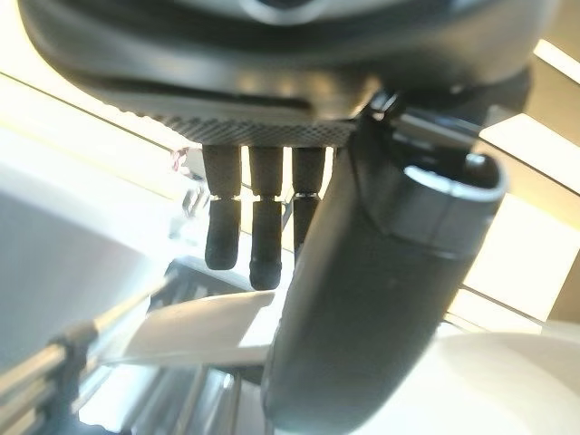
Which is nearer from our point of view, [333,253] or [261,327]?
[333,253]

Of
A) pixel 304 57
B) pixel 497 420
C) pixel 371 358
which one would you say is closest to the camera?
pixel 304 57

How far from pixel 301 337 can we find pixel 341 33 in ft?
0.22

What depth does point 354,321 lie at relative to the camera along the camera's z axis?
0.07 m

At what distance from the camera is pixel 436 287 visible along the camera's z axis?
61 mm

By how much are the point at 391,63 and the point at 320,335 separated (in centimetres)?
6.1

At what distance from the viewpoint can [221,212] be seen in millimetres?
128

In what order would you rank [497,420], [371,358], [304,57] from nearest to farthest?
1. [304,57]
2. [371,358]
3. [497,420]

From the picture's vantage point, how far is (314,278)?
0.07 m

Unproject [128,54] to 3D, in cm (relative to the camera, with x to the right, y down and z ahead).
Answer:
(-2.9, -2.9, 4.5)

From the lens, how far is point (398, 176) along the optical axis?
5.3 centimetres

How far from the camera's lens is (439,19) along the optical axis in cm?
4.1

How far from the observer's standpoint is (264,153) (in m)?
0.12

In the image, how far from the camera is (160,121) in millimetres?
66

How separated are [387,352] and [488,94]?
6.1cm

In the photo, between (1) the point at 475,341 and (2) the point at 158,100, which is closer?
(2) the point at 158,100

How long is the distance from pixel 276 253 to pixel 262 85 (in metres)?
0.10

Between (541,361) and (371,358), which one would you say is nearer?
(371,358)

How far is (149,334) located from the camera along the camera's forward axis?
0.17m

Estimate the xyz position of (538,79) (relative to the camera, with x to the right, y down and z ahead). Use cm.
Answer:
(42.8, -27.5, 50.4)

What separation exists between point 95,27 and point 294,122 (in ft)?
0.12

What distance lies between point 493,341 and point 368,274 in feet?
0.44

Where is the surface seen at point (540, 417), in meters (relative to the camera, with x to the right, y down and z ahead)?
(0.112, 0.089, 0.130)
